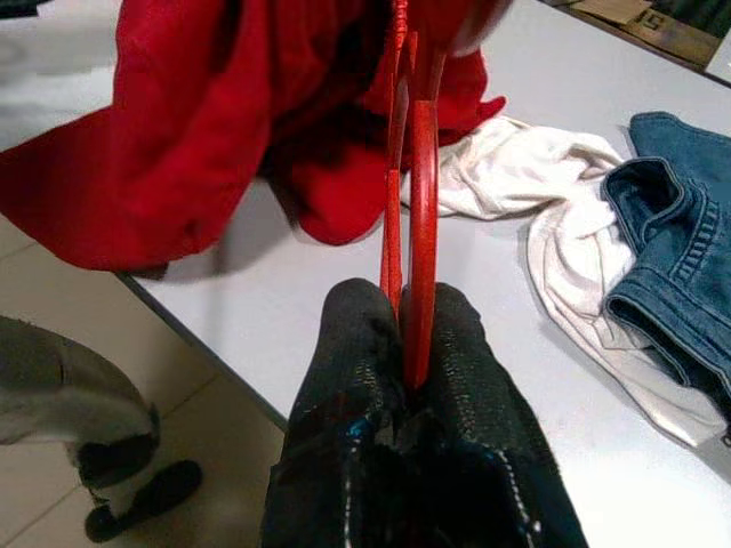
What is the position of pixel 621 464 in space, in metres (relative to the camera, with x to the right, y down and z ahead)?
(0.134, 0.100, 0.239)

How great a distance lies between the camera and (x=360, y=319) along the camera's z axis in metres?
0.073

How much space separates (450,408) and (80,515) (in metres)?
0.995

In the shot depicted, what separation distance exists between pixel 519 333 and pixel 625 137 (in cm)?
30.1

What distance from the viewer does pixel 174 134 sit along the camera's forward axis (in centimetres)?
19.7

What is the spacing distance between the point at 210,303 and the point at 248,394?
0.178ft

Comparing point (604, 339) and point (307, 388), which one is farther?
point (604, 339)

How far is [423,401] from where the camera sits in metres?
0.064

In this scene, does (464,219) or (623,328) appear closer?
(623,328)

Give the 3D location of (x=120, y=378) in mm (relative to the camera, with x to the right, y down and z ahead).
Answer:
(-258, 117, 499)

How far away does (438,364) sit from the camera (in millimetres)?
65

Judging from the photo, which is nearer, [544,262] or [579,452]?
[579,452]

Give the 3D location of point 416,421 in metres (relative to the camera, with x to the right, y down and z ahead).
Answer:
(0.007, 0.020, 0.062)

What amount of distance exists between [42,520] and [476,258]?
0.907 m

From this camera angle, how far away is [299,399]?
2.56 inches

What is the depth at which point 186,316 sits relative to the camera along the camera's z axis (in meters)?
0.243

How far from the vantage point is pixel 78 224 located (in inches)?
9.88

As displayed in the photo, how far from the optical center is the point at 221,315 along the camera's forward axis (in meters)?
0.247

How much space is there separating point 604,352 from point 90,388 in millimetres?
438

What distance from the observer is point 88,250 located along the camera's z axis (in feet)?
0.797

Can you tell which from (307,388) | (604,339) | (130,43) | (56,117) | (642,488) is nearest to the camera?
(307,388)

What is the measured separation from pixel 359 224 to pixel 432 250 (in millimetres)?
237

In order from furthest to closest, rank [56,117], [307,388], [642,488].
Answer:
[56,117] → [642,488] → [307,388]
